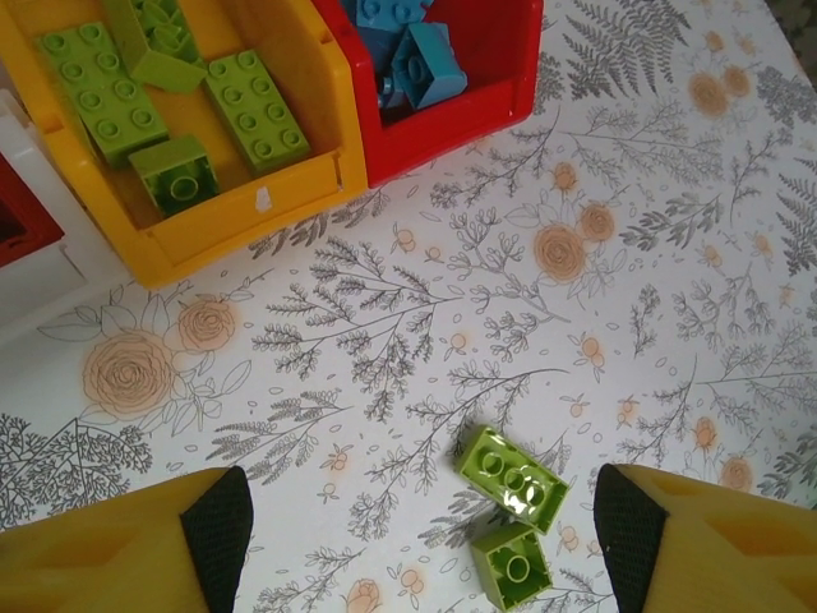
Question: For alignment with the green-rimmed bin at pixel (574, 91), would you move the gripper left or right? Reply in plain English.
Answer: I can't tell, because I don't see any green-rimmed bin.

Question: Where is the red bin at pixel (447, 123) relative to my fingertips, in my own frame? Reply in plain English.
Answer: Reaching the red bin at pixel (447, 123) means the fingers travel 1.6 cm to the right, 4.4 cm up and 22.1 cm forward.

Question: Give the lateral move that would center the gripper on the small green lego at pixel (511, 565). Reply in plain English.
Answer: Compared with the fingertips, the small green lego at pixel (511, 565) sits off to the side by 5.1 cm to the right.

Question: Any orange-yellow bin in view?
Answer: yes

